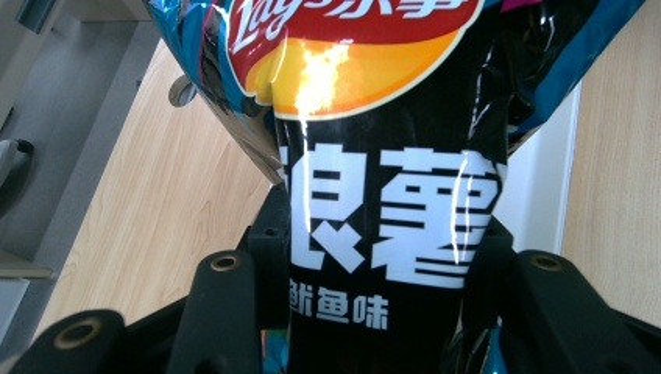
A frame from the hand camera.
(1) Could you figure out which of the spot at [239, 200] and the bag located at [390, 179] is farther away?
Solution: spot at [239, 200]
